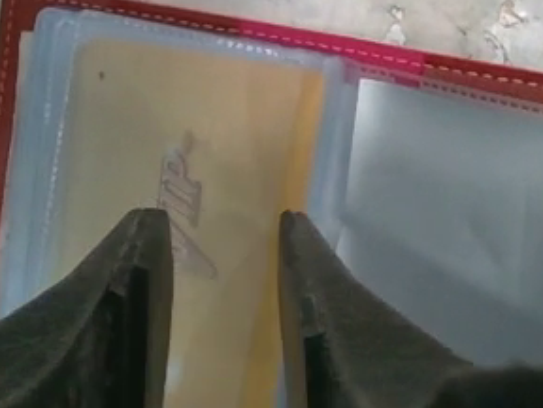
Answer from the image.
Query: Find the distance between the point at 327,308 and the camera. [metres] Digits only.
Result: 0.098
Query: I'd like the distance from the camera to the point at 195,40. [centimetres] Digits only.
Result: 17.6
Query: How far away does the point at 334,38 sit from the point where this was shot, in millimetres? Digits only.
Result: 180
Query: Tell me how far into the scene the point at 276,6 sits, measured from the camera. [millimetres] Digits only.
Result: 183
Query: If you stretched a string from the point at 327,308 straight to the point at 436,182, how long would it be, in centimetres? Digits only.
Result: 7.5
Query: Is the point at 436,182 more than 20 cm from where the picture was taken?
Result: no
